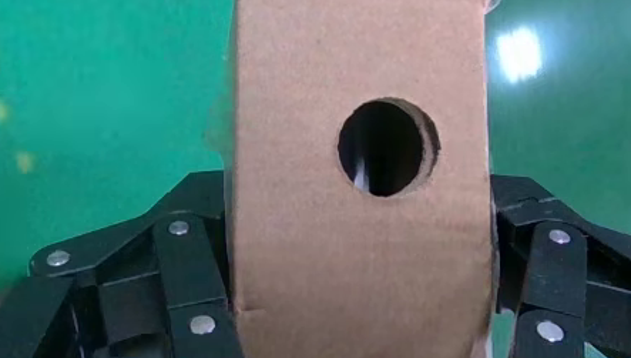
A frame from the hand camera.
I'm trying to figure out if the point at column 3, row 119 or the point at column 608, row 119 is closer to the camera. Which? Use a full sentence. Measured from the camera, the closer of the point at column 3, row 119 and the point at column 608, row 119 is the point at column 3, row 119.
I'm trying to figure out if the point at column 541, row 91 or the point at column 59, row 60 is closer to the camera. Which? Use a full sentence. Measured from the camera, the closer of the point at column 541, row 91 and the point at column 59, row 60 is the point at column 59, row 60.
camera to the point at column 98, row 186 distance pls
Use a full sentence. The camera's distance to the point at column 98, row 186 comes out to 56.1 cm.
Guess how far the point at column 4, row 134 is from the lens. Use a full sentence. The point at column 4, row 134 has a depth from the camera of 54.0 cm.
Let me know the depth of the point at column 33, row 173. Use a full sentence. The camera is separated from the point at column 33, row 173 by 54.4 cm.
